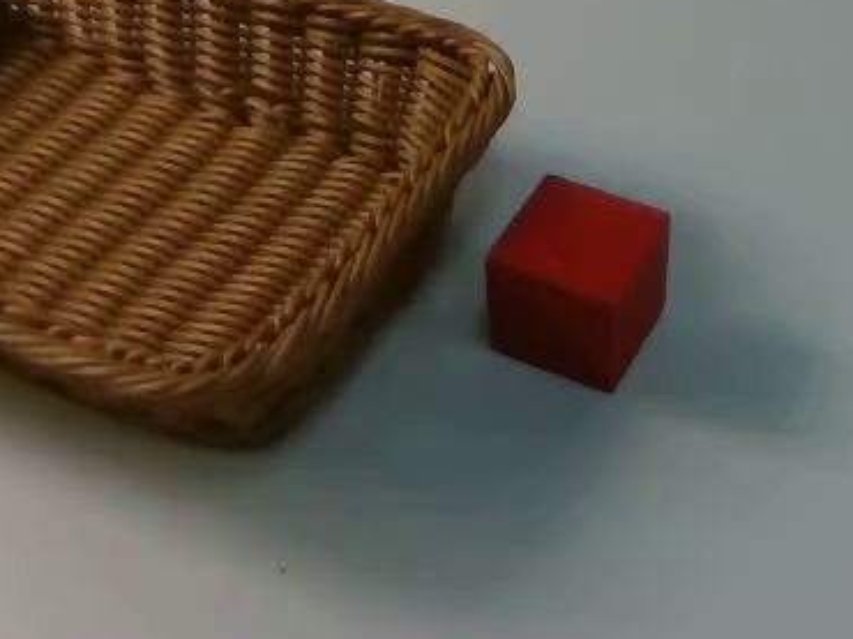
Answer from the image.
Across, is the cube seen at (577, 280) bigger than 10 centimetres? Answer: no
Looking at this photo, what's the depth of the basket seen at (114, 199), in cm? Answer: 55.9 centimetres
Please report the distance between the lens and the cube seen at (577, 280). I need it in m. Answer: 0.476 metres
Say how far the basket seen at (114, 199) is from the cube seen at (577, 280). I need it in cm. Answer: 20.6 centimetres
